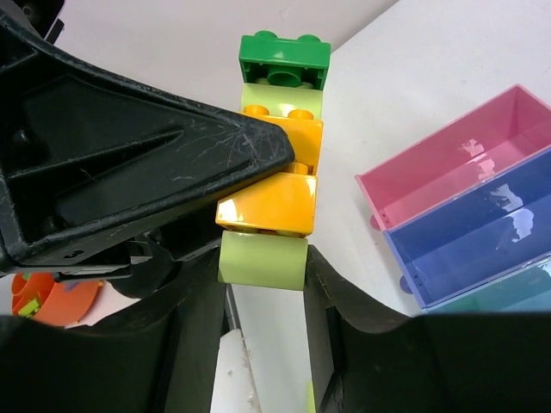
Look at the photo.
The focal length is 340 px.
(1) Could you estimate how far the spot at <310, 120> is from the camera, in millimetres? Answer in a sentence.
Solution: The spot at <310, 120> has a depth from the camera of 117 millimetres.
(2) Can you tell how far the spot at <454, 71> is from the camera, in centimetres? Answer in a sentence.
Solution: Seen from the camera, the spot at <454, 71> lies at a depth of 43.9 centimetres.
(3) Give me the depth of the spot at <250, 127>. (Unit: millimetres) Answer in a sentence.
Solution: The camera is separated from the spot at <250, 127> by 107 millimetres.
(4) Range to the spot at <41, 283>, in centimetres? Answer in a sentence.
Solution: The distance between the lens and the spot at <41, 283> is 59.2 centimetres.
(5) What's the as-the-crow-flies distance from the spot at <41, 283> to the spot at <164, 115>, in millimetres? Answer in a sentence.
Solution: From the spot at <41, 283> to the spot at <164, 115> it is 635 millimetres.
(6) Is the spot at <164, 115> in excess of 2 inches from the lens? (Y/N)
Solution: Y.
